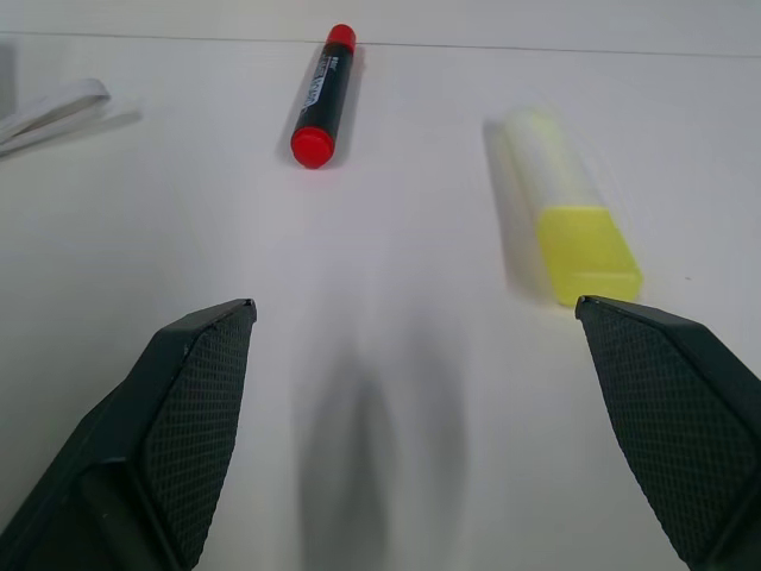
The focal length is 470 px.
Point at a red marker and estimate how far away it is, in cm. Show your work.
Position in the image: (313, 142)
Opposite edges: (308, 92), (343, 99)
Size in the image = sqrt((343 - 308)^2 + (99 - 92)^2) = 36 px
Real size: about 1.7 cm
Distance from the camera = focal length * real size / size in the image = 470 * 1.7 / 36 = 22.2 cm
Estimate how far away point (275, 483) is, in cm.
12.2
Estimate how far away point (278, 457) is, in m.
0.13
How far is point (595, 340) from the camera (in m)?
0.10
